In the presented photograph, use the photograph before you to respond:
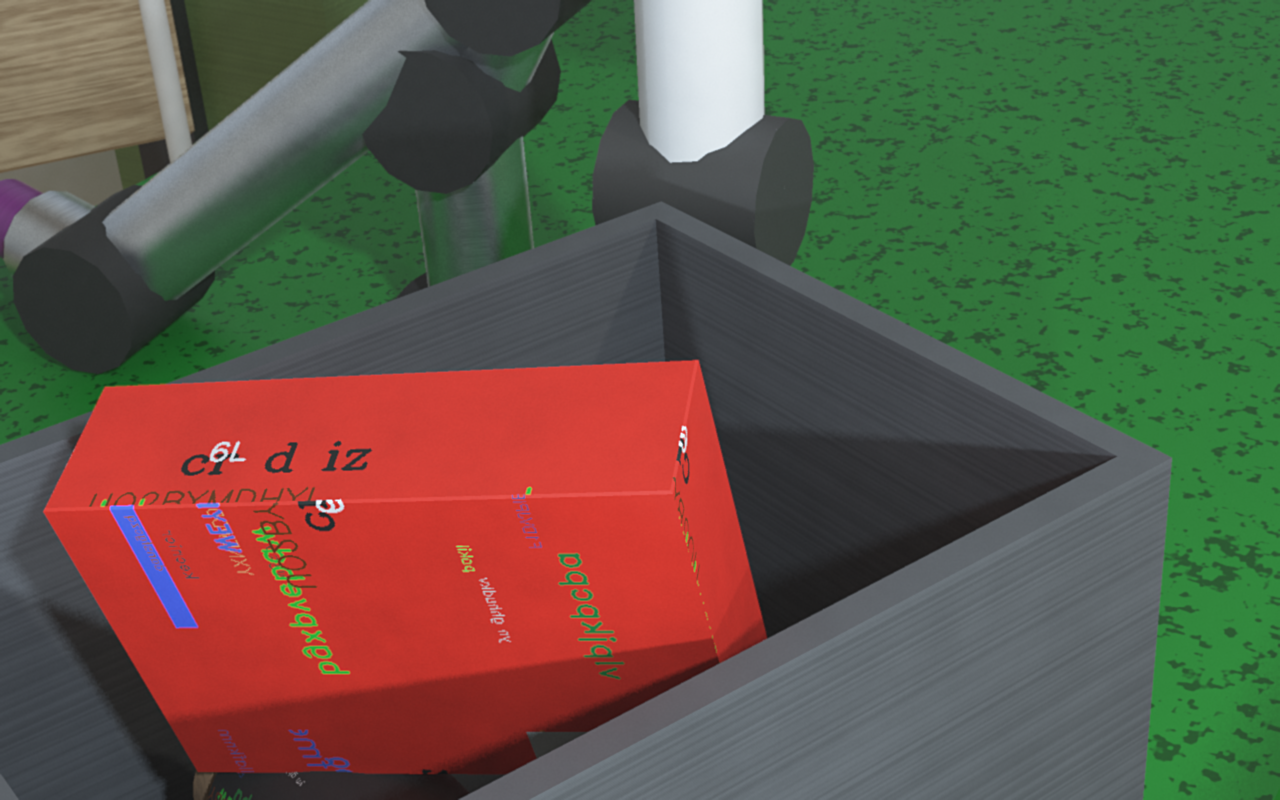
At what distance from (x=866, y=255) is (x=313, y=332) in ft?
1.969

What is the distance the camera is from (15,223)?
1.273 metres

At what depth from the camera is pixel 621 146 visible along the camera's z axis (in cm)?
97.4

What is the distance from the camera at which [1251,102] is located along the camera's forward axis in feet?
4.994

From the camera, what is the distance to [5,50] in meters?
2.158

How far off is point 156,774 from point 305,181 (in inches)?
17.77

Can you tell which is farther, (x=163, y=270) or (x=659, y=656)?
(x=163, y=270)

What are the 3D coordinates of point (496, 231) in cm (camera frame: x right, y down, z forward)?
(-8.7, -10.2, 119.1)

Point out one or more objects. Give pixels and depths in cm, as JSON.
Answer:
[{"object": "box", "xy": [409, 559], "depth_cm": 62.7}]

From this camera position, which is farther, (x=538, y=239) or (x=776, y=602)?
(x=538, y=239)

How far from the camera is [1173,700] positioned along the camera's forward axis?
91.6 cm

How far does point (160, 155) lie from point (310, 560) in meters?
2.160

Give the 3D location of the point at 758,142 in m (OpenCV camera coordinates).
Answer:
(0.057, -0.125, 0.951)

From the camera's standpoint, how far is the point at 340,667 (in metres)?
0.674

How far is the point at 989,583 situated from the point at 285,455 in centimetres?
23.6

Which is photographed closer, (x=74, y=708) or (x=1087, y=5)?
(x=74, y=708)

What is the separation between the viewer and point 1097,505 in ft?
2.214

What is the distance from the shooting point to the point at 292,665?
0.678m
